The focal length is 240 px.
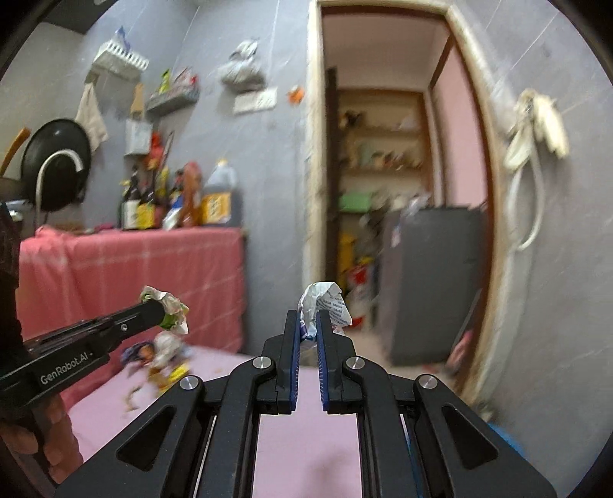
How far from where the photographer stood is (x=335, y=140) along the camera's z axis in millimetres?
1517

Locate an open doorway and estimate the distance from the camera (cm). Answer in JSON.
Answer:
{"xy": [383, 192], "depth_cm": 188.8}

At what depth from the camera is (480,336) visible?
0.707 metres

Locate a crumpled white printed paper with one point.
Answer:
(326, 303)

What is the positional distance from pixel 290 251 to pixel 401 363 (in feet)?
2.960

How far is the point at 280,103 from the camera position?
72.8cm

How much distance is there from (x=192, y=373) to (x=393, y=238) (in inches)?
44.16

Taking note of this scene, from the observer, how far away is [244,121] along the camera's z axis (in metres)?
0.763

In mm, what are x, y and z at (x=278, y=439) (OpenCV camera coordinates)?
(-31, 218, 215)

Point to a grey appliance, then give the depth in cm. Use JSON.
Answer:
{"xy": [429, 280], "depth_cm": 103.2}

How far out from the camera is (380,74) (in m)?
1.661

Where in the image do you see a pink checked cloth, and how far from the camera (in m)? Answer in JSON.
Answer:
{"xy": [134, 276], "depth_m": 0.347}

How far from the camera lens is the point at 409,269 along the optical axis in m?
1.045

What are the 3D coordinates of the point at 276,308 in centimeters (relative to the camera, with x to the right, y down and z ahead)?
(-10.0, 18.9, 81.9)

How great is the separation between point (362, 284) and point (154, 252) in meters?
1.448

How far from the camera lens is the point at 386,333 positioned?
1.258 meters

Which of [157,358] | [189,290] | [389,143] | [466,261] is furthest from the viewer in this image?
[389,143]

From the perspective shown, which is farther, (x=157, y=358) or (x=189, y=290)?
(x=189, y=290)

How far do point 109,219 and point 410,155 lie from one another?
7.191 ft

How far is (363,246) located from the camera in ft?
5.658

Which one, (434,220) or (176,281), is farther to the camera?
(434,220)
